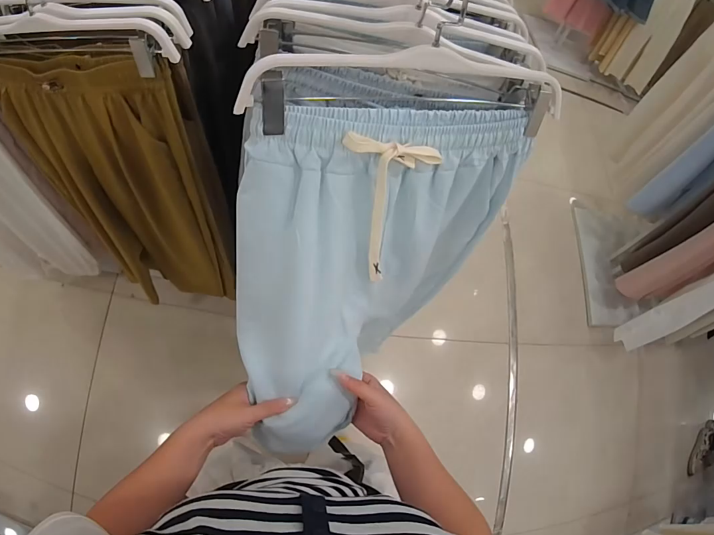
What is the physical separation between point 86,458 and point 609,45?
3279 millimetres

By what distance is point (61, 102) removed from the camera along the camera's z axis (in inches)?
15.98

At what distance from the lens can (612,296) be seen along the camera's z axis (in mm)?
1665

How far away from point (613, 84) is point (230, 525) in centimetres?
306.5

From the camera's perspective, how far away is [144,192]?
601 millimetres

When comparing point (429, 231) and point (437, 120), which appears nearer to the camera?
point (437, 120)

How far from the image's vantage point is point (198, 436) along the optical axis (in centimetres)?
41.9

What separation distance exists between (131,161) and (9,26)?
0.910ft

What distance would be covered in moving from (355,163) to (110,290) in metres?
1.287

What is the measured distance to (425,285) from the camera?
30.06 inches

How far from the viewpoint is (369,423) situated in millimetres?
486

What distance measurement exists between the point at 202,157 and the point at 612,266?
1.915 metres

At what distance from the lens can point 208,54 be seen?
52.0 cm

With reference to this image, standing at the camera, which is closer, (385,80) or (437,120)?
(437,120)

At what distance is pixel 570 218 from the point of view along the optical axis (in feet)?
5.834

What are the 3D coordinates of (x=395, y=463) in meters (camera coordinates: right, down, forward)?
(0.057, 0.245, 0.470)

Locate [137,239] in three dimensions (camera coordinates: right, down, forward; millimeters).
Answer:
(-481, -56, 806)

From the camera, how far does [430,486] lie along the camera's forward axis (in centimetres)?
43.7

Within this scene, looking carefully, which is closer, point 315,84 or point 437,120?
point 437,120

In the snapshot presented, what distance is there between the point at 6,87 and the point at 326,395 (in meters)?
0.619

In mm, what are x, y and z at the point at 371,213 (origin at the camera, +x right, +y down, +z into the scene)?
(16, -58, 438)
